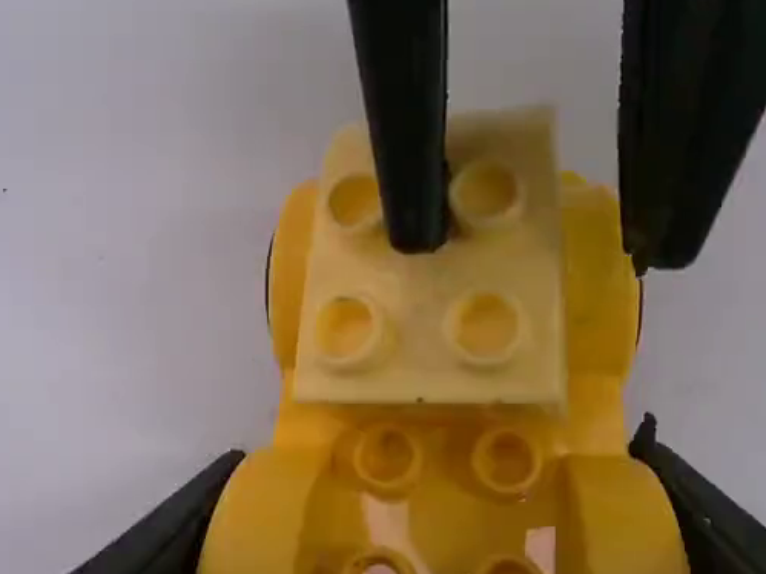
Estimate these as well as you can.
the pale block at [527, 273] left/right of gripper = right
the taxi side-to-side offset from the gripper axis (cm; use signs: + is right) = +0.1
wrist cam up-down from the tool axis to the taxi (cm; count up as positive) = +1.5
